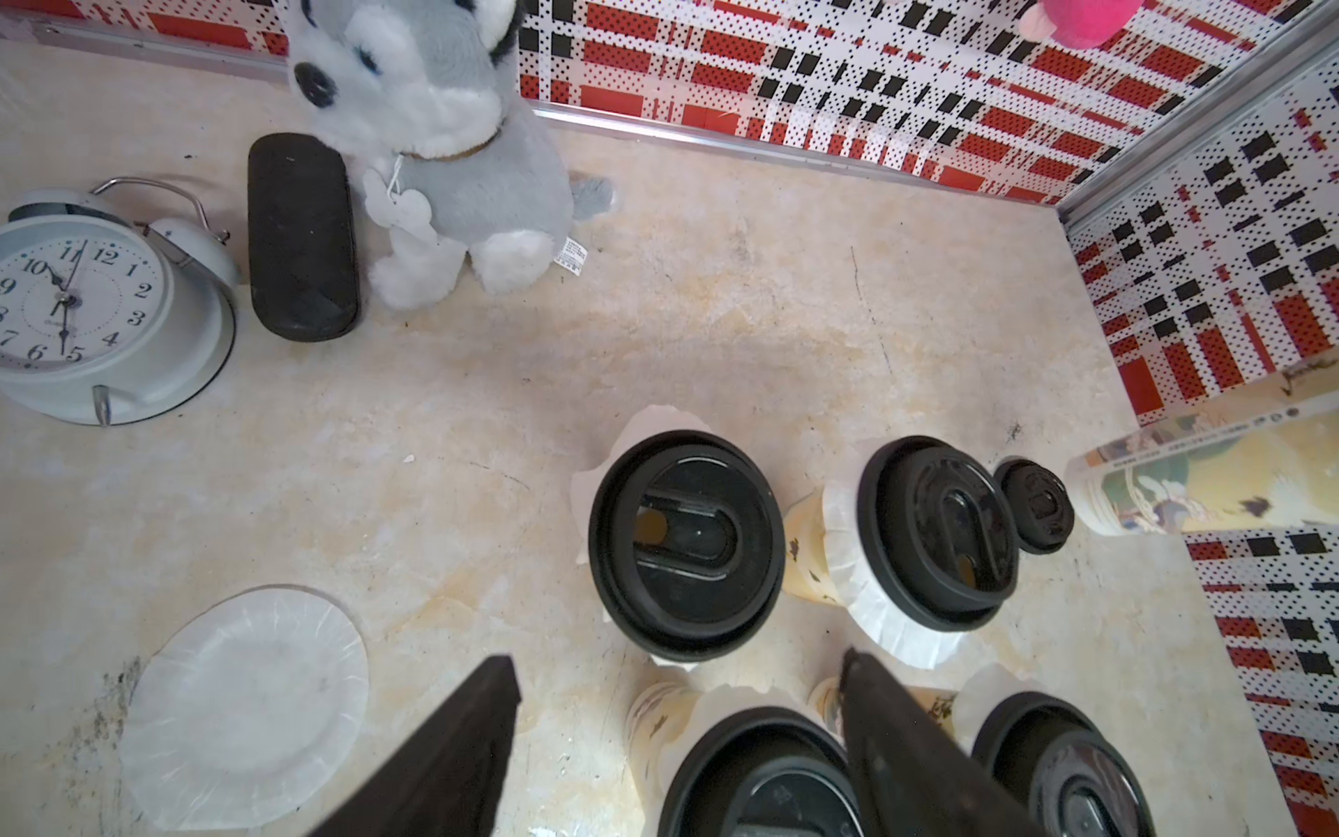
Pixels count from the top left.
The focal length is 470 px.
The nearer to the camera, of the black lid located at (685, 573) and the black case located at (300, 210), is the black lid.
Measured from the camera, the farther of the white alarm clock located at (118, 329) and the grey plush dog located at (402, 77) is the white alarm clock.
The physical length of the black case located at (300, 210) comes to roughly 16 centimeters.
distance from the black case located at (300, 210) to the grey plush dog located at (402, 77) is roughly 17 centimeters
